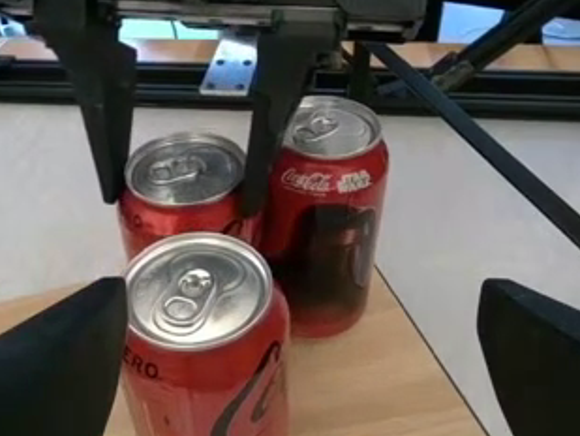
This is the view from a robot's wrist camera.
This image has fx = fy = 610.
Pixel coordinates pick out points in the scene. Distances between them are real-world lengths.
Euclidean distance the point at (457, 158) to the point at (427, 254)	0.136 m
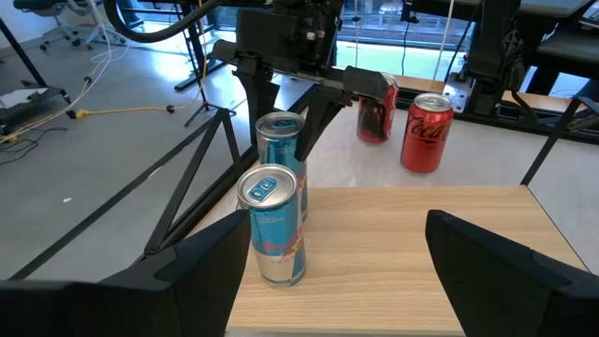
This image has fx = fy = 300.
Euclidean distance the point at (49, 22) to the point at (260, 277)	5.048 m
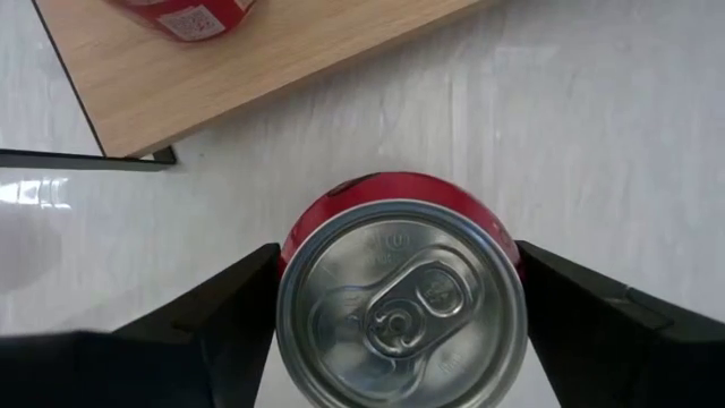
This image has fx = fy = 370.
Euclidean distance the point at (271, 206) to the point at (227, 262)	0.040 m
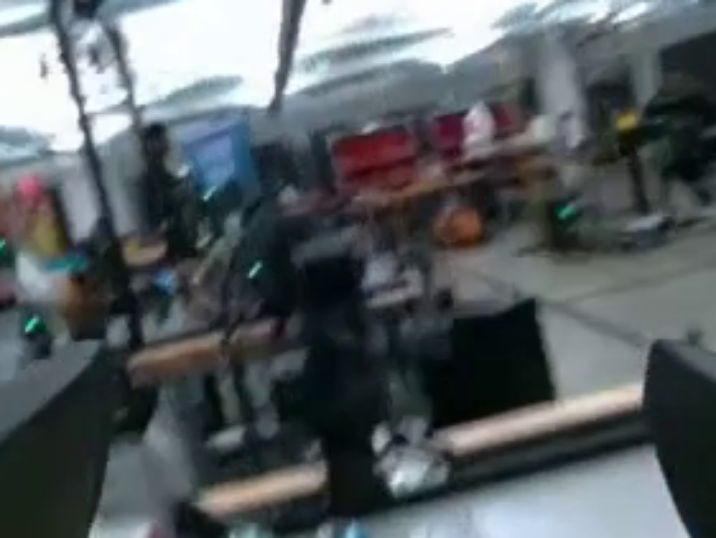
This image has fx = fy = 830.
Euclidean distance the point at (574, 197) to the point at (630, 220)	0.365 m
